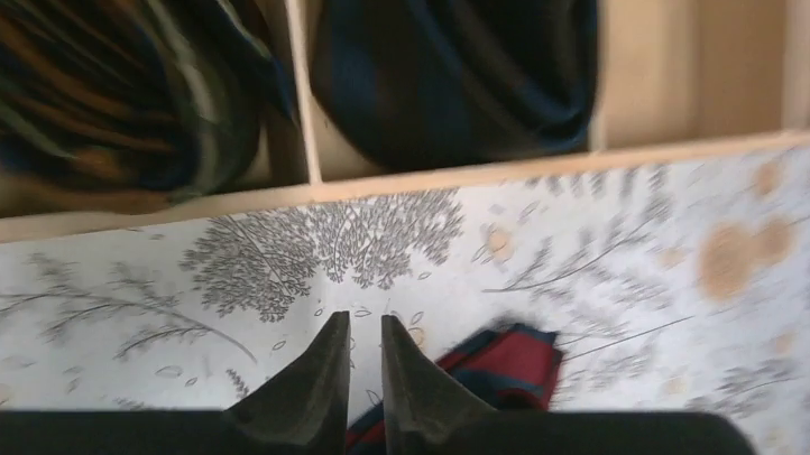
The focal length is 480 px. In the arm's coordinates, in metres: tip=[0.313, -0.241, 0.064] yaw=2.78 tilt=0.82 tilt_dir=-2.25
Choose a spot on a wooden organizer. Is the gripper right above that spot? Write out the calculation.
Wooden organizer: pixel (724, 75)
Going straight down, the gripper lands at: (324, 292)
Error right in the picture: about 0.195 m
Error up in the picture: about 0.103 m
Picture right, in the arm's axes = (cos(yaw), sin(yaw)) = (cos(2.78), sin(2.78)) = (-0.935, 0.354)
Picture up, in the arm's axes = (-sin(yaw), cos(yaw)) = (-0.354, -0.935)
Move = error right * picture right + error up * picture up = 0.195 * (-0.935, 0.354) + 0.103 * (-0.354, -0.935) = (-0.219, -0.027) m
Target = tip + move = (0.313, -0.241) + (-0.219, -0.027) = (0.094, -0.268) m
Length of the move = sqrt((-0.219)^2 + (-0.027)^2) = 0.221 m
Lined up (within 0.02 m)? 0.221 >= 0.02, so no
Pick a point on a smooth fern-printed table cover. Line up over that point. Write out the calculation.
Smooth fern-printed table cover: pixel (674, 260)
Going straight down, the gripper lands at: (324, 292)
Error right in the picture: about 0.196 m
Error up in the picture: about 0.009 m
Picture right, in the arm's axes = (cos(yaw), sin(yaw)) = (cos(2.78), sin(2.78)) = (-0.935, 0.354)
Picture up, in the arm's axes = (-sin(yaw), cos(yaw)) = (-0.354, -0.935)
Move = error right * picture right + error up * picture up = 0.196 * (-0.935, 0.354) + 0.009 * (-0.354, -0.935) = (-0.186, 0.061) m
Target = tip + move = (0.313, -0.241) + (-0.186, 0.061) = (0.127, -0.180) m
Length of the move = sqrt((-0.186)^2 + 0.061^2) = 0.196 m
Lined up to begin with (within 0.02 m)? 0.196 >= 0.02, so no
